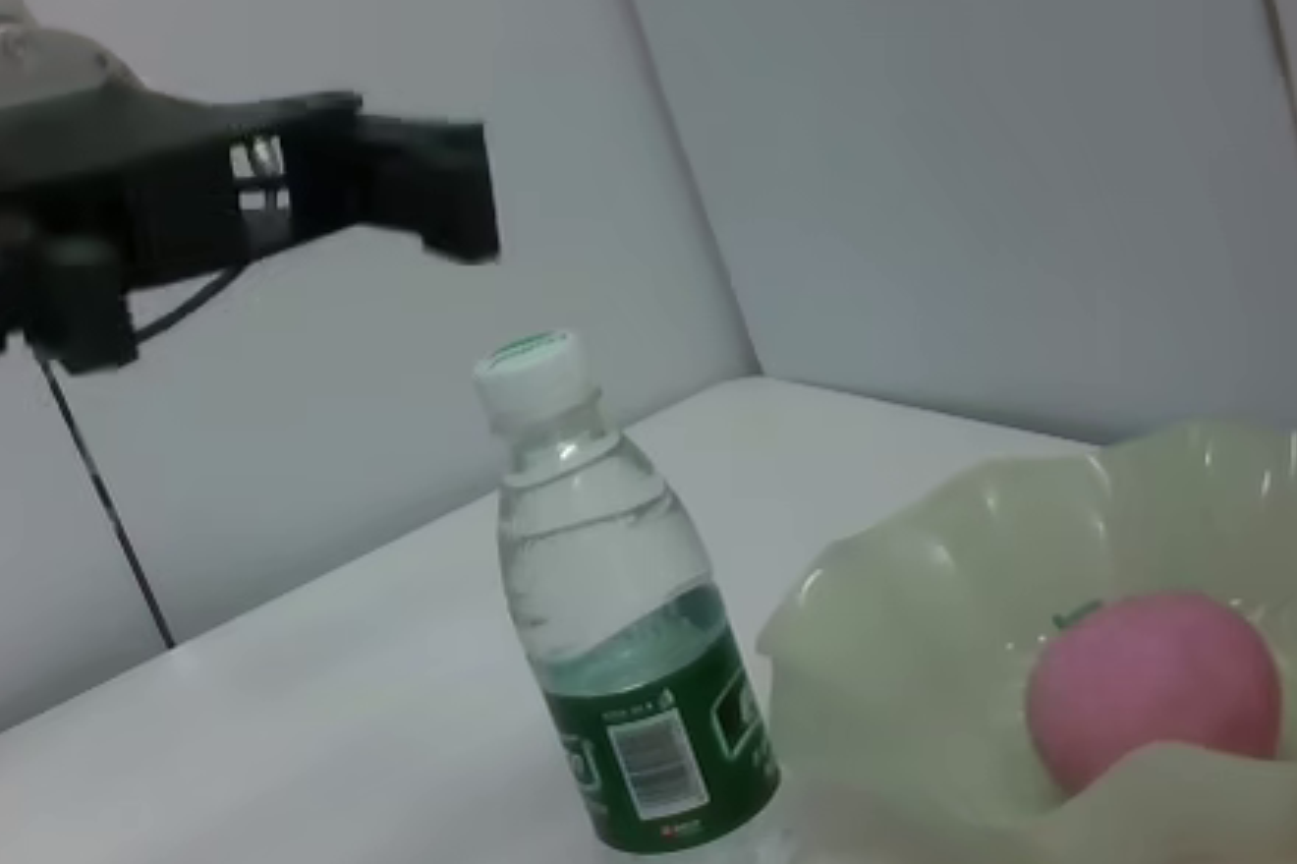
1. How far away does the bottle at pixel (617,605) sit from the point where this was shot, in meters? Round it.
Looks like 0.50m.
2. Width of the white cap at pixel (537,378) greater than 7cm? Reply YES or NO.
NO
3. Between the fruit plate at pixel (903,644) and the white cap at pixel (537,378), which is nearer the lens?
I'd say the white cap.
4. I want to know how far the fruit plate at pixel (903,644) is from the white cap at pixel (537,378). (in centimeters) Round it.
Around 18cm, point to point.
